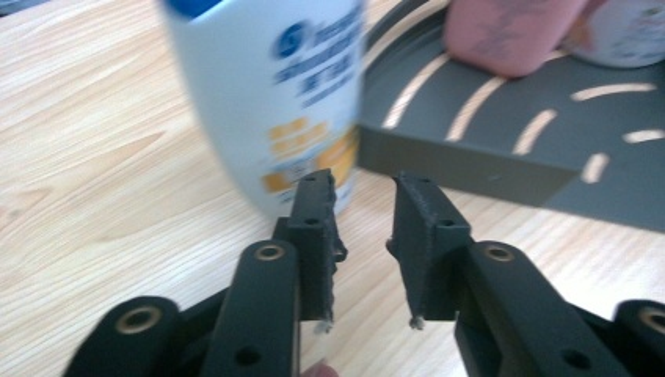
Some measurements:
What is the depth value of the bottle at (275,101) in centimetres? ~10.3cm
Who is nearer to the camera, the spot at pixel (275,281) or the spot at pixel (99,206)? the spot at pixel (275,281)
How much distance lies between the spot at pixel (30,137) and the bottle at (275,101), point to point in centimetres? ~21.7cm
